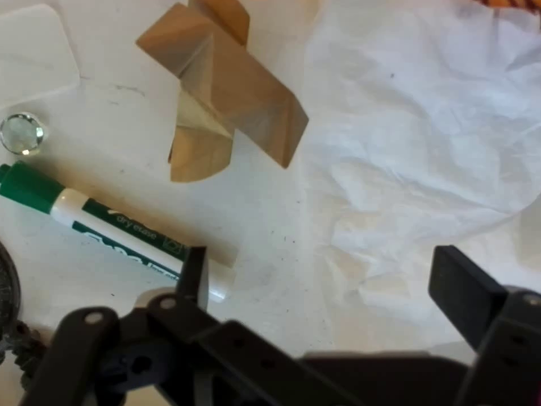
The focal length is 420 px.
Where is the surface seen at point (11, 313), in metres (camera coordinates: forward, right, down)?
(0.207, -0.134, 0.057)

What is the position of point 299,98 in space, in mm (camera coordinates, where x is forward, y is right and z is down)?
(202, 14, -50)

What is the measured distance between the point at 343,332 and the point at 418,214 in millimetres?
76

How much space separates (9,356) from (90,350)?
16.4 cm

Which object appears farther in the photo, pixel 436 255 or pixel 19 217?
pixel 19 217

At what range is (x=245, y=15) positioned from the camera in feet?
0.50

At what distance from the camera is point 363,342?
0.770 ft

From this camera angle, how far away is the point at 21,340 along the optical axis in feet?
0.65

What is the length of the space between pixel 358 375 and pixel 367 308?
145 mm

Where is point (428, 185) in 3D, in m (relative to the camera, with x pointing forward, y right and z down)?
(0.213, 0.078, -0.009)

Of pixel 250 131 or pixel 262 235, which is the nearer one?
pixel 250 131

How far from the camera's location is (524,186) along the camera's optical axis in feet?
0.69

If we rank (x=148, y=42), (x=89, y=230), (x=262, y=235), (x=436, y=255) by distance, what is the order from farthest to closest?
(x=262, y=235) → (x=89, y=230) → (x=436, y=255) → (x=148, y=42)

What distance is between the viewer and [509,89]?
0.616 ft

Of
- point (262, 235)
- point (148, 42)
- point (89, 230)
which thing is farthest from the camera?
point (262, 235)

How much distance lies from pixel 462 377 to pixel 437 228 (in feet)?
0.46

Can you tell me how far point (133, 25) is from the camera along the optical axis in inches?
7.19

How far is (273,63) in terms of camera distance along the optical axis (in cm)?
19.6

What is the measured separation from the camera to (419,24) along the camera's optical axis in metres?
0.17

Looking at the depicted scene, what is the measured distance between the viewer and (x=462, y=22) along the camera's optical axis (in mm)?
168

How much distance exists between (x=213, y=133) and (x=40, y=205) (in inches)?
3.52

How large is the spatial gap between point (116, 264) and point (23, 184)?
5.9 cm

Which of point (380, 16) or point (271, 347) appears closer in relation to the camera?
point (271, 347)
